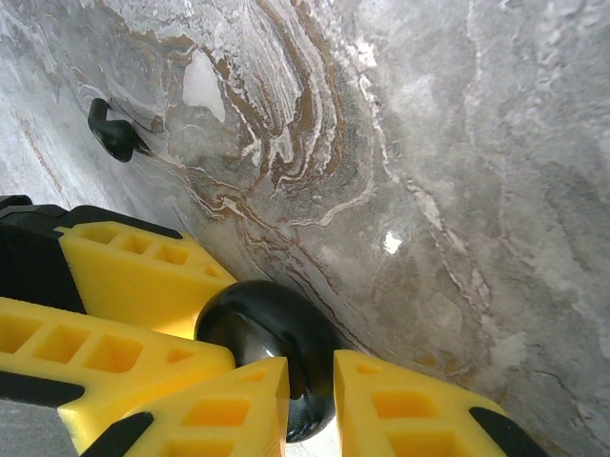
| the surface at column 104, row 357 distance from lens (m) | 0.092 |
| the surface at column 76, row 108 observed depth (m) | 0.182 |
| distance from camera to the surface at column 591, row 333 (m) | 0.062 |
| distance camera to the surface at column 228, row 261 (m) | 0.132 |
